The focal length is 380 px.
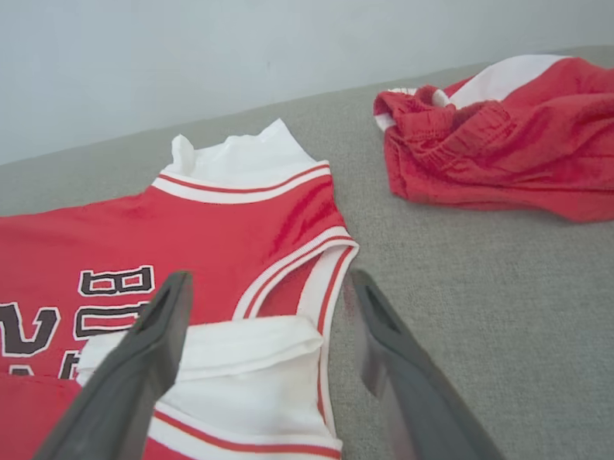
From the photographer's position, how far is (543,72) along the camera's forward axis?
292 millimetres

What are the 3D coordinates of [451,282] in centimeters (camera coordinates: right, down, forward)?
(8.0, 3.0, 21.9)

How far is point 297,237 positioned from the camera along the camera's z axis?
0.253 m

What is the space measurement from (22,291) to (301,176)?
23.8 centimetres

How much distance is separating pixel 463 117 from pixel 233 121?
25.5cm

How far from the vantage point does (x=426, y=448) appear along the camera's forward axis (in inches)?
2.52

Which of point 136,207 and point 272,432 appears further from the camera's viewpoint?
point 136,207

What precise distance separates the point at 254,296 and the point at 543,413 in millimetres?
153

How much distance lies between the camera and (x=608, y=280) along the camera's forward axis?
0.207m

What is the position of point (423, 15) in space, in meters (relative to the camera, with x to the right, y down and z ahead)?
(0.151, -0.280, 0.513)

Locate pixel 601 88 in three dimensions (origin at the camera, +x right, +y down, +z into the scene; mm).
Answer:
(185, -89, 250)

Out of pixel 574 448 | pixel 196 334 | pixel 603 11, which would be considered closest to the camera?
pixel 574 448

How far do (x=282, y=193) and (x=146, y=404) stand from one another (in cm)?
21.7

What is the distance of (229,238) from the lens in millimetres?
268

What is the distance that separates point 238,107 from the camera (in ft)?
2.003

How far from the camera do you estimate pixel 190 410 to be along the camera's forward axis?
7.22 inches

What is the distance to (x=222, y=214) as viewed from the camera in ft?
0.938

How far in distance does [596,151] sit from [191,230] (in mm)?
258

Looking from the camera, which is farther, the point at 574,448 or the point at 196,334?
the point at 196,334

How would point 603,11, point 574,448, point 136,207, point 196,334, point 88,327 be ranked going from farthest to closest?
point 603,11 → point 136,207 → point 88,327 → point 196,334 → point 574,448

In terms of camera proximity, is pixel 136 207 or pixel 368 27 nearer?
pixel 136 207

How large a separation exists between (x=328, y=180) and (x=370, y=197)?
0.032 metres

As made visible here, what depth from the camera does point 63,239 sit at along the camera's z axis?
12.18 inches
